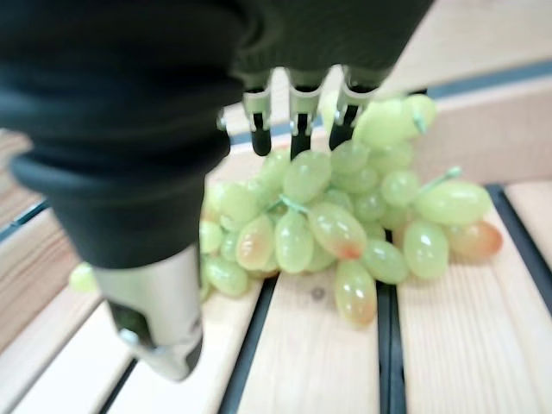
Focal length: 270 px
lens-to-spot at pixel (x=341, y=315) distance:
145 millimeters
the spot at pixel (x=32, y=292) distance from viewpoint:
248 millimeters
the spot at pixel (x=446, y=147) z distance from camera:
186 millimeters
